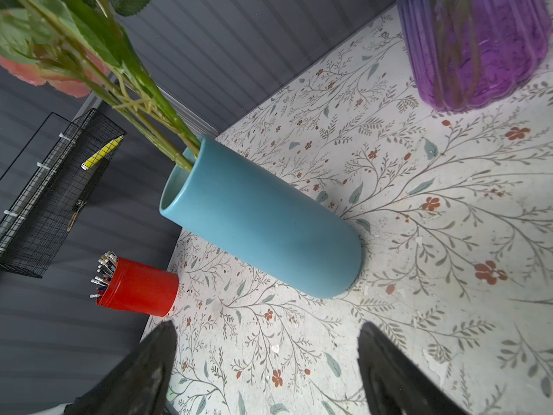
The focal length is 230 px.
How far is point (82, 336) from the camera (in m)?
0.61
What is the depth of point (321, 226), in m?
0.23
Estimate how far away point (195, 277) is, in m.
0.56
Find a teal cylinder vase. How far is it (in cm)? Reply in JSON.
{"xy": [231, 202], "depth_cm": 17.8}
